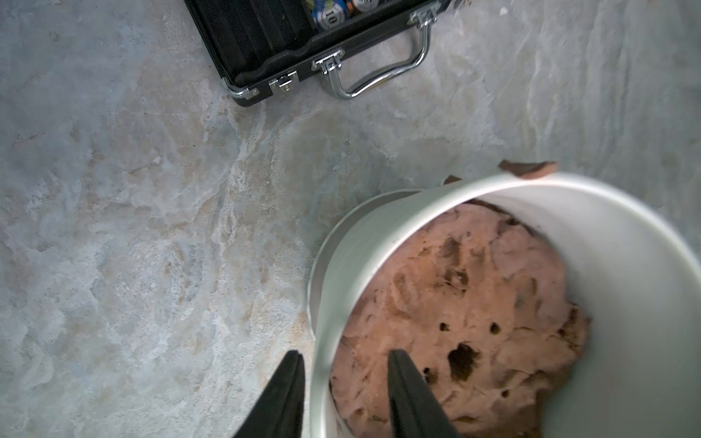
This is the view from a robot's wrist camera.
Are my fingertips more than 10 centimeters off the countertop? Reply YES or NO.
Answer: YES.
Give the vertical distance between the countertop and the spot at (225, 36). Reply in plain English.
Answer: Measured up from the countertop, the spot at (225, 36) is at 2.5 centimeters.
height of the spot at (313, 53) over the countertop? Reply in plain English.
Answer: Measured up from the countertop, the spot at (313, 53) is at 3.1 centimeters.
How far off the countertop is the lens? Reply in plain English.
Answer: The lens's height over the countertop is 26.8 centimeters.
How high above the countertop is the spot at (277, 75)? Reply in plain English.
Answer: The spot at (277, 75) is 3.4 centimeters above the countertop.
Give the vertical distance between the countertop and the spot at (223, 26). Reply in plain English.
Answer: Relative to the countertop, the height of the spot at (223, 26) is 2.4 centimeters.
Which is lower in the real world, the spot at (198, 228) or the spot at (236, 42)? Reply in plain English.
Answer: Of the spot at (198, 228) and the spot at (236, 42), the spot at (198, 228) is lower.
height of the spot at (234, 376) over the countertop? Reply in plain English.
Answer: Relative to the countertop, the height of the spot at (234, 376) is 0.0 centimeters.
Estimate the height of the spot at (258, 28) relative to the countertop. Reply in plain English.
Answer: The spot at (258, 28) is 2.4 centimeters above the countertop.
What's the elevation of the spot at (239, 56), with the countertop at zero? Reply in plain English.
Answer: The spot at (239, 56) is 2.5 centimeters above the countertop.
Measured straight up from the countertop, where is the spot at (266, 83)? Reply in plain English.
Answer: Measured up from the countertop, the spot at (266, 83) is at 3.1 centimeters.
